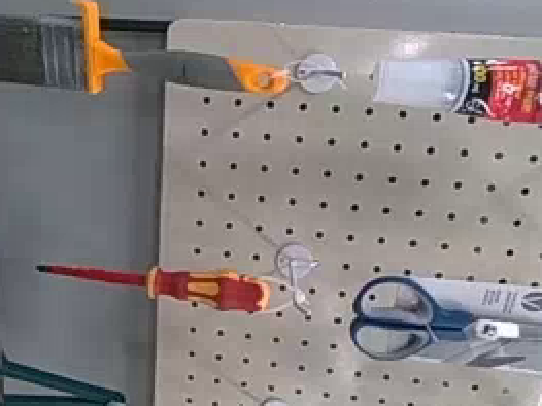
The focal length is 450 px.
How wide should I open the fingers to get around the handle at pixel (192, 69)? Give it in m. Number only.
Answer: 0.024
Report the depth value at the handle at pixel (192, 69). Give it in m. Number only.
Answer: 0.335
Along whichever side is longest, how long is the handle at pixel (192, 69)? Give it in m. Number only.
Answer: 0.128
